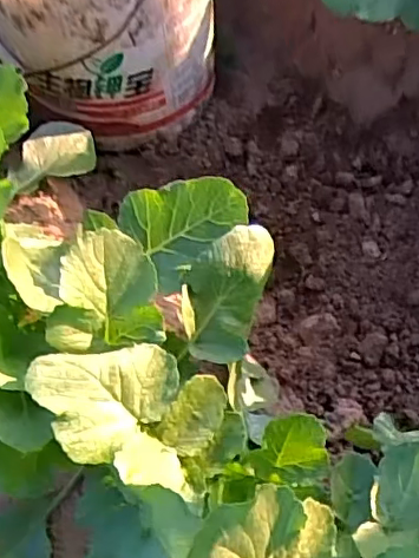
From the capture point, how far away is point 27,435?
0.45 m

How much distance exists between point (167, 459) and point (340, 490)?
0.12 m

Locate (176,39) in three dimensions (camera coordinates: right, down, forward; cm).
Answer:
(-3.0, -24.2, 71.8)

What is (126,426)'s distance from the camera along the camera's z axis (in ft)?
1.45

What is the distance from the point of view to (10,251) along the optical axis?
506mm

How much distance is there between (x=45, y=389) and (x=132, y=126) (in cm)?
42.8

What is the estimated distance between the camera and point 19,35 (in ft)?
2.29

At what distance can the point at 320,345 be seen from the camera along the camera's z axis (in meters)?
0.66

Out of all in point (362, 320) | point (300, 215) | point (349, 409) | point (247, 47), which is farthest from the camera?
point (247, 47)

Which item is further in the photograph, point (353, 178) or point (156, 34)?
point (353, 178)

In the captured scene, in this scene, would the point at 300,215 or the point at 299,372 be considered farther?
the point at 300,215

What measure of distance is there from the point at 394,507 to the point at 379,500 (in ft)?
0.04

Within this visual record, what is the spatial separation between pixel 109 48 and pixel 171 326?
0.29 m

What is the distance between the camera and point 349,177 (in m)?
0.79

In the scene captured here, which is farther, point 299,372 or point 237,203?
point 299,372

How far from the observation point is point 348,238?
73.3cm

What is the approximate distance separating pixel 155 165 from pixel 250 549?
0.53 metres

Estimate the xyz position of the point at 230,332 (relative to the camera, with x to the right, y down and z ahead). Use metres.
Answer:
(0.018, 0.044, 0.537)

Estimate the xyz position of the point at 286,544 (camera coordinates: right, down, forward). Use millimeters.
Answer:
(45, 157, 375)

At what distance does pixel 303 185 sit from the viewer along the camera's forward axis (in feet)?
2.56

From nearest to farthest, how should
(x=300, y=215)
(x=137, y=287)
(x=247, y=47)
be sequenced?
(x=137, y=287) < (x=300, y=215) < (x=247, y=47)

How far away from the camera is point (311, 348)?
26.10 inches

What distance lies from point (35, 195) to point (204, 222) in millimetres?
224
